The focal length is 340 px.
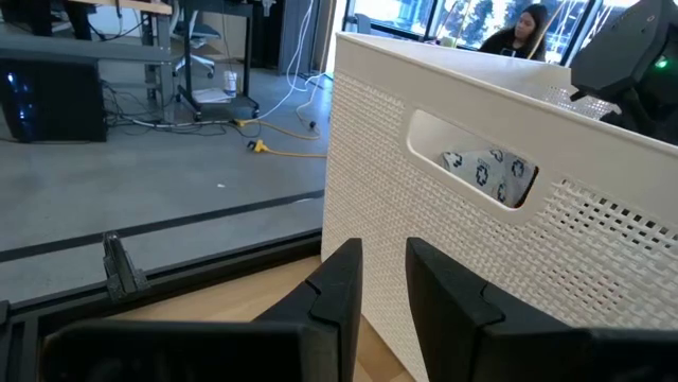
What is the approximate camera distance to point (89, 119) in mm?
2037

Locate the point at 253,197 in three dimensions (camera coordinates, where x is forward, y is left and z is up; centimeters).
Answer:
(187.2, 48.2, -1.9)

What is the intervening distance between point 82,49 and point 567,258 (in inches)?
110.58

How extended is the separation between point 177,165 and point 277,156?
2.083 feet

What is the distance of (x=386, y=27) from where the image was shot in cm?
345.8

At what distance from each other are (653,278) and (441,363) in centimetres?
9.5

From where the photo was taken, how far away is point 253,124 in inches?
108.72

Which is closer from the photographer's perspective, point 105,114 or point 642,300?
point 642,300

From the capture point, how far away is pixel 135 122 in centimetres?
233.8

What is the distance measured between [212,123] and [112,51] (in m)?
0.75

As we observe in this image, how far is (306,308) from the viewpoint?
63 mm

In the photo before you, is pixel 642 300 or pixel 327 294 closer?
pixel 327 294

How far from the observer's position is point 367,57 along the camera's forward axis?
8.25 inches

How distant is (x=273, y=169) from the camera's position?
2.20m

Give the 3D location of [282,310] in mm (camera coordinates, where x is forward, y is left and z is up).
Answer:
(62, 11, -21)

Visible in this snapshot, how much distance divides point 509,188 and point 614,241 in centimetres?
15.9

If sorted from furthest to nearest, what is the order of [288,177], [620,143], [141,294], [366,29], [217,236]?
[366,29] > [288,177] > [217,236] > [141,294] > [620,143]

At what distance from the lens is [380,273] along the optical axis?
25.2cm

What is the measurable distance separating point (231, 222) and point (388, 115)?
1.55 meters

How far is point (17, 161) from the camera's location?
1742 mm

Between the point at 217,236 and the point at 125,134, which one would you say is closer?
the point at 217,236

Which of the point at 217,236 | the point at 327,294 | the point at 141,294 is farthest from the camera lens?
the point at 217,236

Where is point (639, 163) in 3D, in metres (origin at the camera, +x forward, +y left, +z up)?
(0.110, -0.097, 0.010)
